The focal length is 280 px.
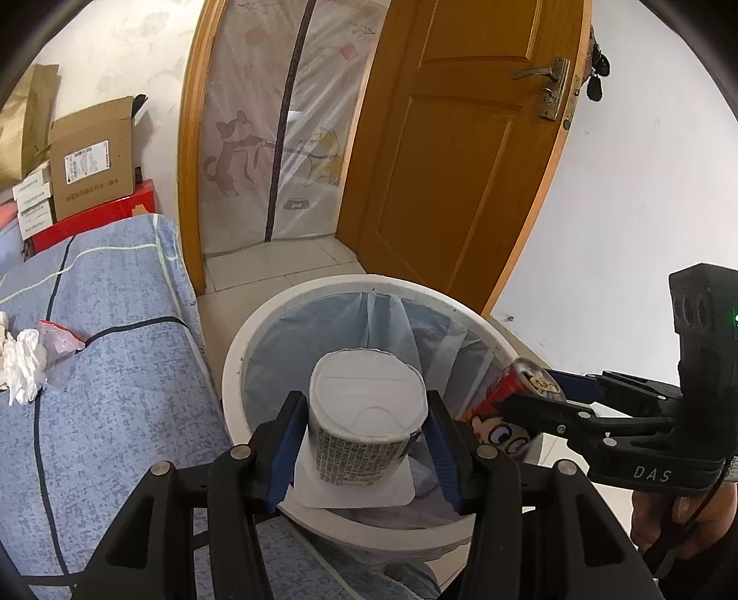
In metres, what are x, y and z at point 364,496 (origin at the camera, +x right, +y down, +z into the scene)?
(-0.001, 0.087, 0.123)

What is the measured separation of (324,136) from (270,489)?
1.408m

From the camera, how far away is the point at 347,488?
0.408 ft

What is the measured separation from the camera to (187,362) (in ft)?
0.551

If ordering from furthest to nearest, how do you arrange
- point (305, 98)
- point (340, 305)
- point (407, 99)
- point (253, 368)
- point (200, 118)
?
point (305, 98), point (407, 99), point (200, 118), point (340, 305), point (253, 368)

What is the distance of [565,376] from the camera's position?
0.161m

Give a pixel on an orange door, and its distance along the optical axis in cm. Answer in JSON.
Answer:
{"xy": [461, 162], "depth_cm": 67.7}

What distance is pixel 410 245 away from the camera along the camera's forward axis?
0.968 meters

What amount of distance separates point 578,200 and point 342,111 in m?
1.079

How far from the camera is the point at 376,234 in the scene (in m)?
1.188

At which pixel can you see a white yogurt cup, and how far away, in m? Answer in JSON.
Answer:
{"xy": [364, 392], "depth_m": 0.106}

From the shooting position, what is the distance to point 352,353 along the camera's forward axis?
120 mm

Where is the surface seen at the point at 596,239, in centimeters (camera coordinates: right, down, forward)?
(76.3, -27.5, 67.8)

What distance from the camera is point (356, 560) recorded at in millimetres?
120

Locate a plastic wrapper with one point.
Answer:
(60, 341)

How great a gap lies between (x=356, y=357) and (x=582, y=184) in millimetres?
1014

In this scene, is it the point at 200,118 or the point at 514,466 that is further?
the point at 200,118

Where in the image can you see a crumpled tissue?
(23, 365)

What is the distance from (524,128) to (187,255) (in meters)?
1.077

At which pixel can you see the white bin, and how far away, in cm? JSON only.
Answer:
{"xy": [258, 323], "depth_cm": 20.4}

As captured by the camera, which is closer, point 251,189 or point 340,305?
point 340,305

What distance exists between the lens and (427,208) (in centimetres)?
85.5
